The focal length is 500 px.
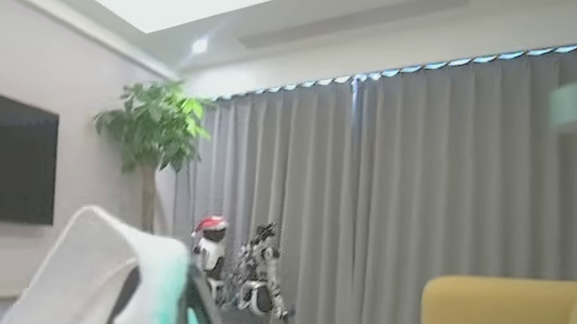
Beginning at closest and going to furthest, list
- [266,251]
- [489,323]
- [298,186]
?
1. [489,323]
2. [266,251]
3. [298,186]

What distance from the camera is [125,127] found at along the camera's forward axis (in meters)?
3.473

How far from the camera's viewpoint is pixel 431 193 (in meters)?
3.692

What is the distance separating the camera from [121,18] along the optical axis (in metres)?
3.544

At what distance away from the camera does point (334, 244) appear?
3818mm

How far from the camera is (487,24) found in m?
3.788

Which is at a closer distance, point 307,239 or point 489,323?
point 489,323

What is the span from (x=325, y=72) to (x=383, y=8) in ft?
1.960

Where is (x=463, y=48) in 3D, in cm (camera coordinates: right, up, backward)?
(111.0, 72.3, -381.4)

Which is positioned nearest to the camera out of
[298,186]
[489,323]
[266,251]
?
[489,323]

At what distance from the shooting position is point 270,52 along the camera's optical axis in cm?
430.4

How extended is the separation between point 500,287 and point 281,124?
6.750 ft

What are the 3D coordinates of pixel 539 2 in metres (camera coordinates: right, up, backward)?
(1.491, 0.955, -3.674)

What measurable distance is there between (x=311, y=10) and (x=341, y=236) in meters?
1.596

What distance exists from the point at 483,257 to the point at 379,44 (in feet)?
5.397

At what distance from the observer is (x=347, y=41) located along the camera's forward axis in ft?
13.454

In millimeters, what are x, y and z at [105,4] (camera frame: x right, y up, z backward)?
(-1238, 1090, -3408)

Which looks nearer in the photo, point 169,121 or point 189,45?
point 169,121

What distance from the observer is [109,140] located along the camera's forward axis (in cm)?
357.7

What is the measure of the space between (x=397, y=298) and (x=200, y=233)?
1469 mm

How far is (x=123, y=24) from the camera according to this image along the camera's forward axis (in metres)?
3.715

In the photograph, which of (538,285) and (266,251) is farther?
(266,251)

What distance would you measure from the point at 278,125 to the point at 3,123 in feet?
7.143
